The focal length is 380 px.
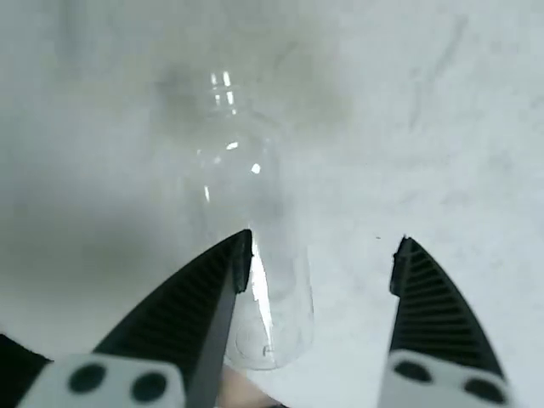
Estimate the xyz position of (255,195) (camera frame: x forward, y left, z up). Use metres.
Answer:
(0.171, 0.011, 0.004)

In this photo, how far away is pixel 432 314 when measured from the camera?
9.5 centimetres

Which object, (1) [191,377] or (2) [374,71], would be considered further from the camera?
(2) [374,71]

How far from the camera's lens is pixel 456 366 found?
0.078m

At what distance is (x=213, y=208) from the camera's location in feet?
0.565

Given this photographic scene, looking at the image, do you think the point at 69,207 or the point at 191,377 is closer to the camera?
the point at 191,377

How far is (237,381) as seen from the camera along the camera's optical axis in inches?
7.79

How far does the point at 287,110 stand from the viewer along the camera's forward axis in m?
0.160

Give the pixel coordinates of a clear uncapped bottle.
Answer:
(278, 276)

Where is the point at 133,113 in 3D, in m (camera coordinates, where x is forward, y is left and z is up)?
(0.160, 0.061, 0.038)

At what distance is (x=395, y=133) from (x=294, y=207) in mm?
54

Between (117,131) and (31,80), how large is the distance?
0.128 feet

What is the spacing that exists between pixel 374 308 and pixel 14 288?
173 mm

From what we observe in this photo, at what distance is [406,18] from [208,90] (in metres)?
0.083

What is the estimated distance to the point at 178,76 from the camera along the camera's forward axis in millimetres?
156

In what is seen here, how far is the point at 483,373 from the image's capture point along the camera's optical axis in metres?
0.077

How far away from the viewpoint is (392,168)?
168mm
